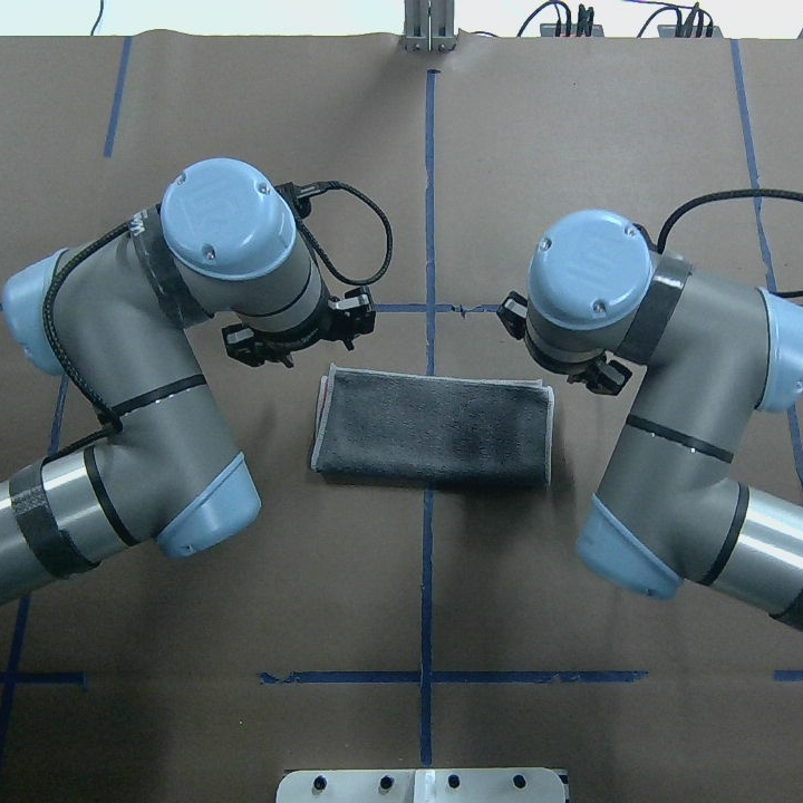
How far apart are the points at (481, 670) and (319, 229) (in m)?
0.53
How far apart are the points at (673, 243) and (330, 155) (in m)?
0.43
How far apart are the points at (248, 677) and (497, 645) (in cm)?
24.5
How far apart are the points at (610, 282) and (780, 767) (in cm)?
52.5
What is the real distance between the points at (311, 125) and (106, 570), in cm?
58.2
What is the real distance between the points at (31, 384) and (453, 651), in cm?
54.3
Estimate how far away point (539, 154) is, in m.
0.97
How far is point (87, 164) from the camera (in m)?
0.97
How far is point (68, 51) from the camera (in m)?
1.03
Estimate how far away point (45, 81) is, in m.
1.01
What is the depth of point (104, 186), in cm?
94.8
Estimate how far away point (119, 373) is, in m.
0.50
